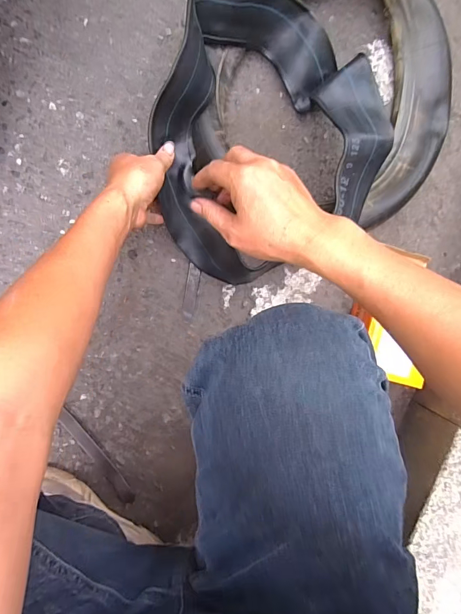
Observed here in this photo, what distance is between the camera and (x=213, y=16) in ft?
1.601

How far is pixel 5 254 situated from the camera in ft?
1.764

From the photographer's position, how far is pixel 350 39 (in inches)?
22.88

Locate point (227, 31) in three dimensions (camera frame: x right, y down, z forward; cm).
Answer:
(-0.5, -38.4, 51.1)

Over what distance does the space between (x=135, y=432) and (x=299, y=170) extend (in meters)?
0.487

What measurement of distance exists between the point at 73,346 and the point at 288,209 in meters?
0.205

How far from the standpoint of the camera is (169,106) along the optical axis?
0.446 meters

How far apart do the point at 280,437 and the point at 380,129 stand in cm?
42.7

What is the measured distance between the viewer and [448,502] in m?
0.504

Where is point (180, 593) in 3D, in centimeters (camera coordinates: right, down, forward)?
(-4.8, 27.7, 36.9)

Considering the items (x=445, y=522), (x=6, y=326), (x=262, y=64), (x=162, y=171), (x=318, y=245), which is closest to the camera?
(x=6, y=326)

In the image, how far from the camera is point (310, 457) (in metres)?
0.246

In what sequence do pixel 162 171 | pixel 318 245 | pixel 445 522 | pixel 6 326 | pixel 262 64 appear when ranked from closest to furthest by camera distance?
pixel 6 326, pixel 318 245, pixel 162 171, pixel 445 522, pixel 262 64

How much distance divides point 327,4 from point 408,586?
74.4 centimetres

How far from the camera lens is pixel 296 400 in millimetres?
243

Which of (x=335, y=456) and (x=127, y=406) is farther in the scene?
(x=127, y=406)

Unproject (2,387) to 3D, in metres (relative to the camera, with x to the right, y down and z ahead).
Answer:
(-0.136, 0.048, 0.221)

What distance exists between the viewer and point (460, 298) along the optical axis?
0.286m

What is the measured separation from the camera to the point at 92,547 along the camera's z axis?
14.10 inches

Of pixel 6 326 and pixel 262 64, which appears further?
pixel 262 64

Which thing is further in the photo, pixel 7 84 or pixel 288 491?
pixel 7 84

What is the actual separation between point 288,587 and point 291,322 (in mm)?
199

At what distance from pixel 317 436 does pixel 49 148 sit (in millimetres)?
535
